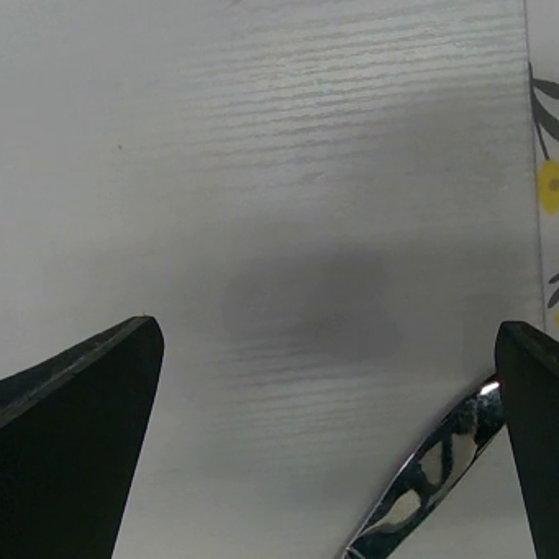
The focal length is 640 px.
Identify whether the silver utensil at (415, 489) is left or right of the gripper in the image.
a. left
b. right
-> b
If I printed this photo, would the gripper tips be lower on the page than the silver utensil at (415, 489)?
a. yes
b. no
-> b
